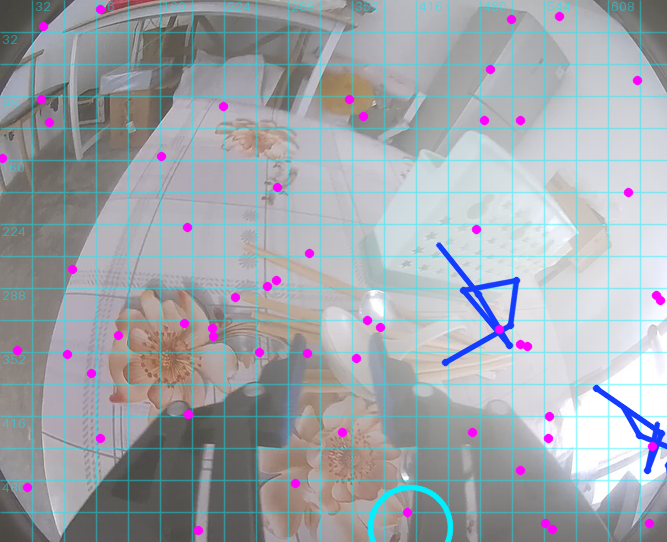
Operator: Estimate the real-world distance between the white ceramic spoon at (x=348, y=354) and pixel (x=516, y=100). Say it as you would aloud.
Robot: eighty inches
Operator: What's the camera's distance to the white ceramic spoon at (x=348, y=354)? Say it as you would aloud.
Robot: five inches
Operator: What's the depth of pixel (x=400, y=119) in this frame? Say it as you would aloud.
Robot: sixty-five inches
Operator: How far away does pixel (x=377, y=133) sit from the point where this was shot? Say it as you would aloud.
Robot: sixty-six inches
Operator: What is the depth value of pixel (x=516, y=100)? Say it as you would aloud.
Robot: forty-three inches
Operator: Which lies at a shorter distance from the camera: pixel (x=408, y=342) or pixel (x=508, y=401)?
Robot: pixel (x=408, y=342)
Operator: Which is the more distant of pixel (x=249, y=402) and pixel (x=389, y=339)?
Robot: pixel (x=389, y=339)
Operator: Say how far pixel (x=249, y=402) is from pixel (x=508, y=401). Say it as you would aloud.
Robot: eleven inches
